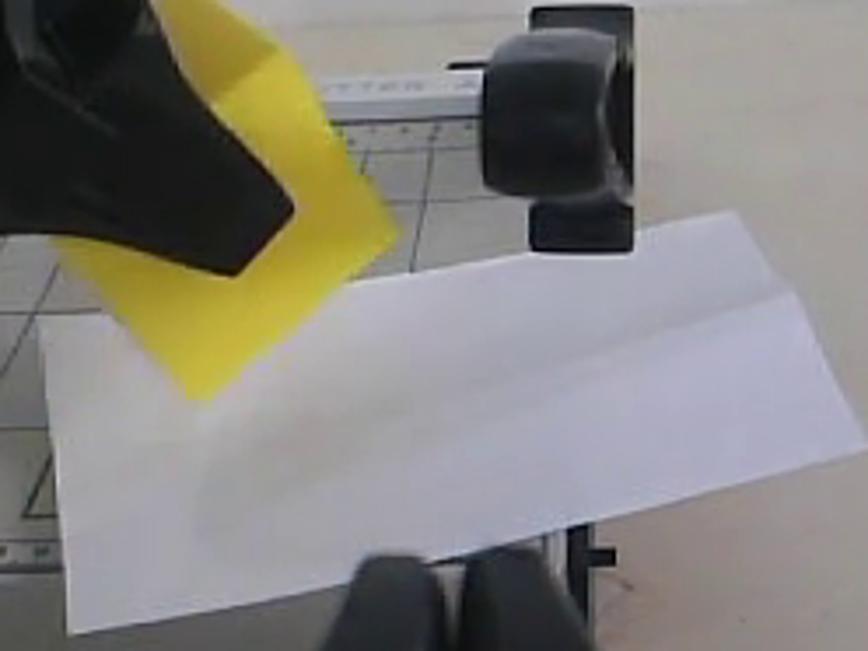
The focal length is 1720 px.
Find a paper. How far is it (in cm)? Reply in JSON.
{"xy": [509, 400], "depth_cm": 40.3}
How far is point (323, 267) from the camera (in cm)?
38.5
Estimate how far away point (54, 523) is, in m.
0.388
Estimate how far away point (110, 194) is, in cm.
33.8
